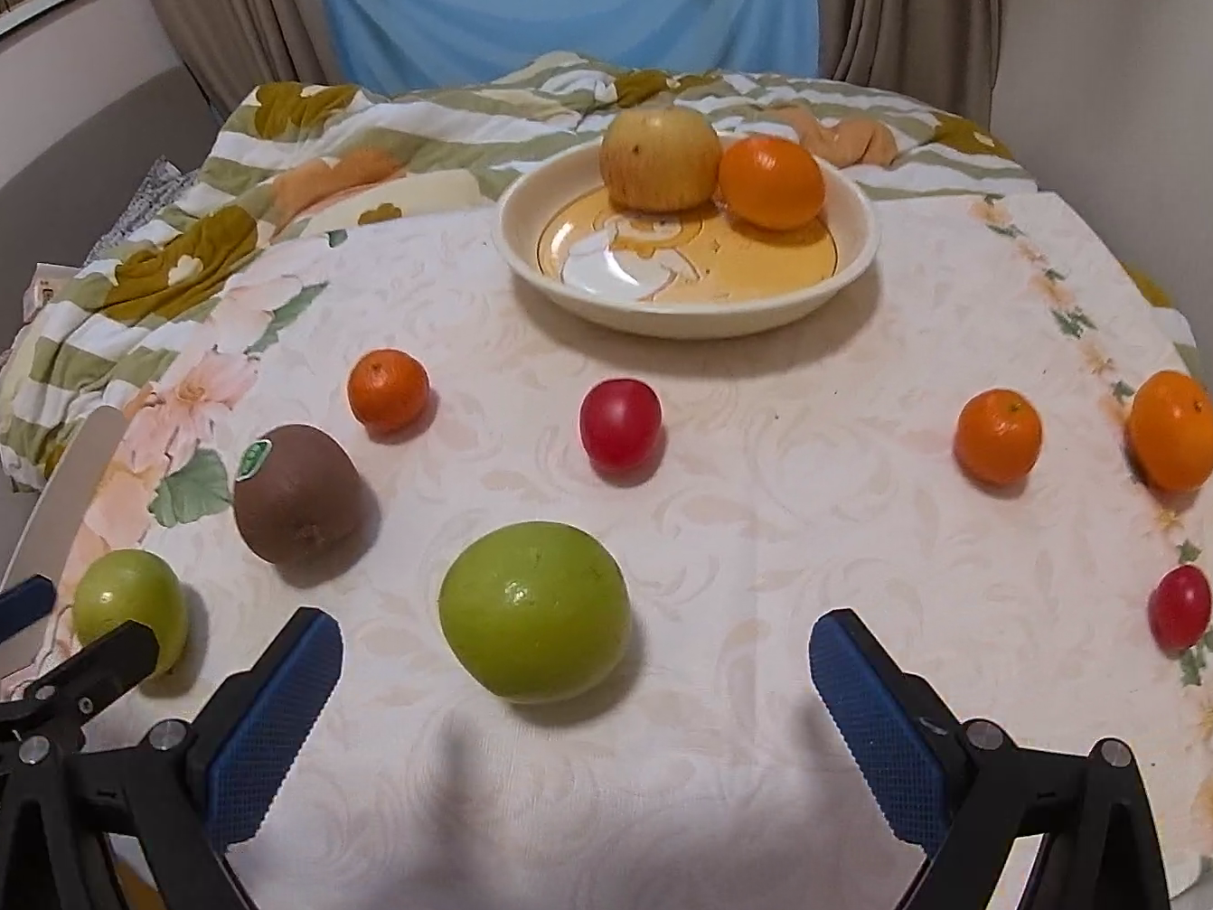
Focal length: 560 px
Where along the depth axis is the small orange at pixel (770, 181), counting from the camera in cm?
24.5 centimetres
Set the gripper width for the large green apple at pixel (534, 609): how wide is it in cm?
4.9 centimetres
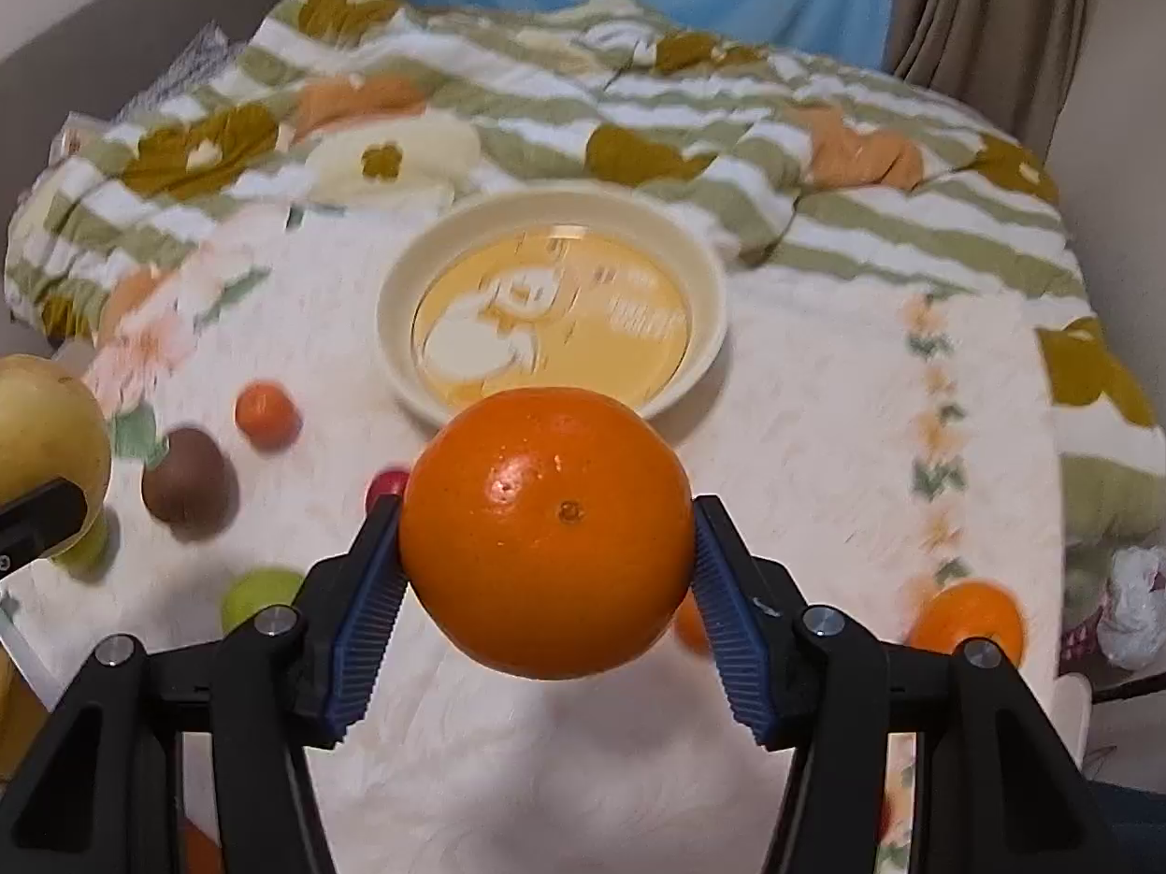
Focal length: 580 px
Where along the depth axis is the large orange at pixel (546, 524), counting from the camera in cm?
8.9 centimetres
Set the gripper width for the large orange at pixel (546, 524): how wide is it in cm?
5.2 centimetres
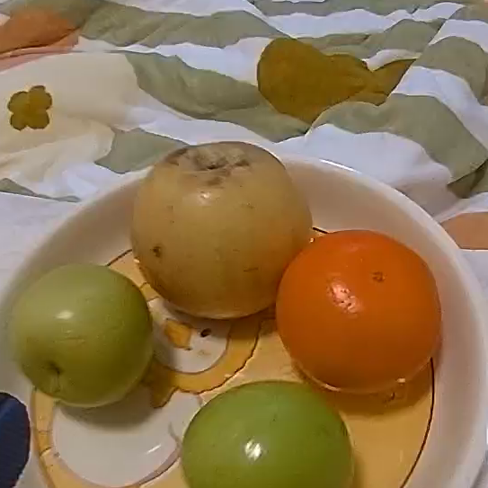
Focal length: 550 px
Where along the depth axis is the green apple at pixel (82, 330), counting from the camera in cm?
18.1 centimetres
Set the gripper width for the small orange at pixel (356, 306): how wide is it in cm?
5.6 centimetres
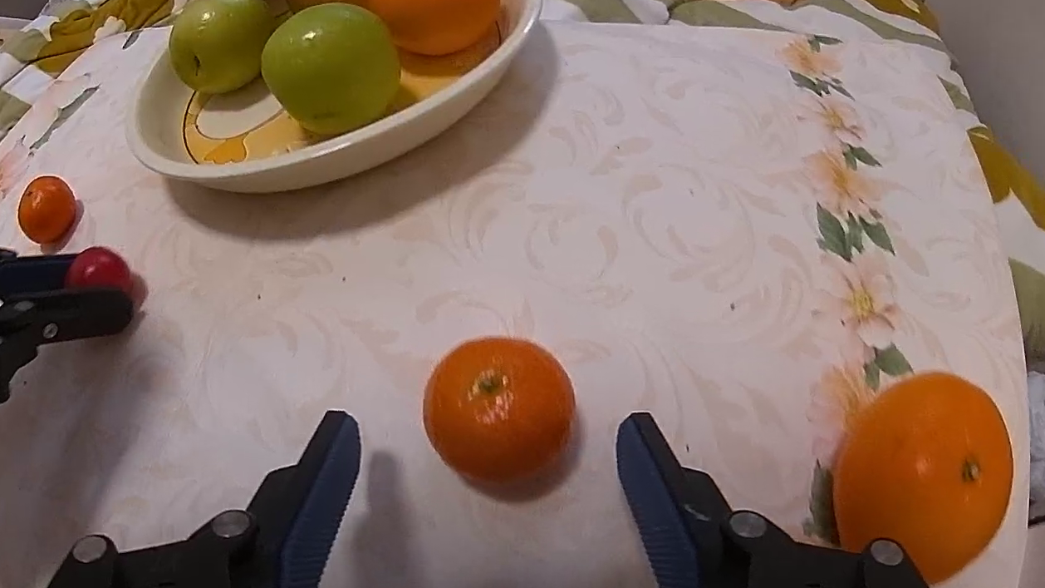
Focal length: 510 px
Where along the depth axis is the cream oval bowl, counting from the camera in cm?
19.0 centimetres
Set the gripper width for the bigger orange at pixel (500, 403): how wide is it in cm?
3.5 centimetres
